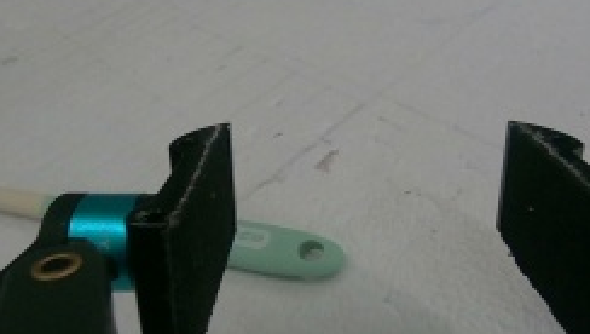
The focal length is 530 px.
> i need the depth for the brush @ column 279, row 252
0.149 metres
> How far is the spot at pixel column 141, row 226 from where the picture was taken?
0.067 metres
> Tell me how far into the scene the spot at pixel column 42, row 117 sits, measured from the camera.
0.235 metres
> Please tell me the depth of the spot at pixel column 141, row 262 as seen from the camera.
0.067 metres
> Estimate how far from the lens the spot at pixel column 475, row 163 is.
0.166 metres
> From where the camera is, is the spot at pixel column 18, row 228 the more distant one compared to the spot at pixel column 95, row 39?
No
